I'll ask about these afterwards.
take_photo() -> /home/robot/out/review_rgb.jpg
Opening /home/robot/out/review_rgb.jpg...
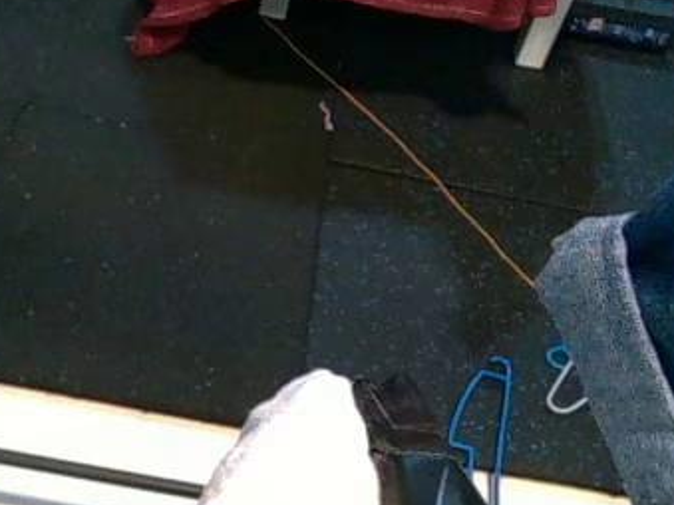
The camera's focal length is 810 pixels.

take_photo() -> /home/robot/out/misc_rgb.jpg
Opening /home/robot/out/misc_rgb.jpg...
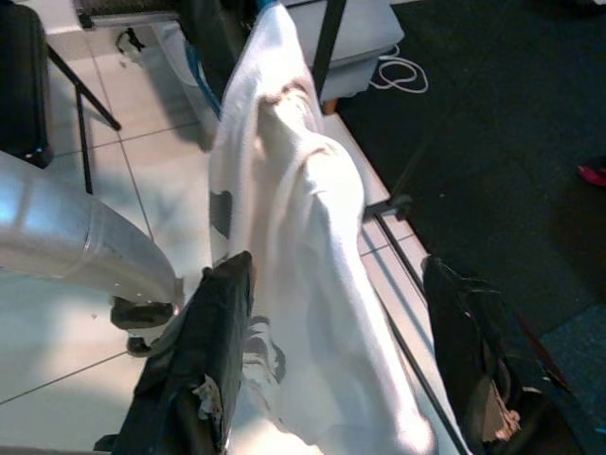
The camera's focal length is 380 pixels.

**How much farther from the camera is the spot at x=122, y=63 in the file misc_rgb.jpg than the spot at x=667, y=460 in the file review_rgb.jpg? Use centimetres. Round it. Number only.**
94

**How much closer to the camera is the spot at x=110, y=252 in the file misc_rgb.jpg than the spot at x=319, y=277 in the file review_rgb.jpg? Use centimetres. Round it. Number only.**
66

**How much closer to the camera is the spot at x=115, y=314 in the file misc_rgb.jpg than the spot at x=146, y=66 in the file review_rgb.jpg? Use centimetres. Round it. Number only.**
74

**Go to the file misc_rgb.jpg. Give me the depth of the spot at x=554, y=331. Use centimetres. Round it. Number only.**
95

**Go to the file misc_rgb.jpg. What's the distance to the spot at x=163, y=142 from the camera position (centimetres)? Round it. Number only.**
108

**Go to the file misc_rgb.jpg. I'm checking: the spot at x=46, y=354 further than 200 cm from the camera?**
no

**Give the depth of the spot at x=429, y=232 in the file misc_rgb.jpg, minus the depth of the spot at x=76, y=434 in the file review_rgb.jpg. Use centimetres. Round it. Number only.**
17

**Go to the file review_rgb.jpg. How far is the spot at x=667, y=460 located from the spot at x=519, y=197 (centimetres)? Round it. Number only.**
102

